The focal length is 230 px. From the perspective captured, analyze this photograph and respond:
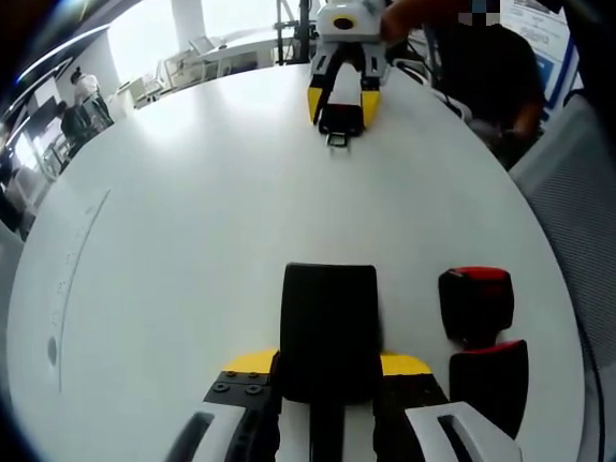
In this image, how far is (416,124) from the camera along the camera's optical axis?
0.26 metres

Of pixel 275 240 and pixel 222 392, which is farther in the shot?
pixel 275 240

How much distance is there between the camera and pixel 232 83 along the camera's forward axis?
17.19 inches

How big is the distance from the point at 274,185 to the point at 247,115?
0.583ft

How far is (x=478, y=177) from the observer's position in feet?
0.66

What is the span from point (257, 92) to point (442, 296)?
0.43 m

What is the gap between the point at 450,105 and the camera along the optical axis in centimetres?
57.9

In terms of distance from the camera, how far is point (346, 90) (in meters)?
0.34

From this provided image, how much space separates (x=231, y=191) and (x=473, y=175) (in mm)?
261

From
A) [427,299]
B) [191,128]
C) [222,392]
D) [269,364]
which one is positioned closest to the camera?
[222,392]

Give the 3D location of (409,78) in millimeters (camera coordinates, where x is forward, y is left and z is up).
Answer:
(409, -230, 366)

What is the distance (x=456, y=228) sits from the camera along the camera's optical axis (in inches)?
6.43

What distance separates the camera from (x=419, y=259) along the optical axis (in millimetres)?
150

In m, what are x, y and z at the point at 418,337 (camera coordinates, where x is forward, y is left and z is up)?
(0.119, -0.068, -0.066)

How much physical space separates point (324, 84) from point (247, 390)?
304 millimetres

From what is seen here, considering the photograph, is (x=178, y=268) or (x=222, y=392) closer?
(x=222, y=392)

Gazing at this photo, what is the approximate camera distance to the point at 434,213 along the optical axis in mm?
173

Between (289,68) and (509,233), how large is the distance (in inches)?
22.74

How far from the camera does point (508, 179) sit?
201 mm

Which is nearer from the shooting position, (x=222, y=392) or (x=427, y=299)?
(x=222, y=392)

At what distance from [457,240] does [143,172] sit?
0.38m

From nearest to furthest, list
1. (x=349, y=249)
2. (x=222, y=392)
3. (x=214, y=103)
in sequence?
1. (x=222, y=392)
2. (x=349, y=249)
3. (x=214, y=103)

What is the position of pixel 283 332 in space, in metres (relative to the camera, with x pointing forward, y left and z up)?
(0.099, 0.012, -0.048)
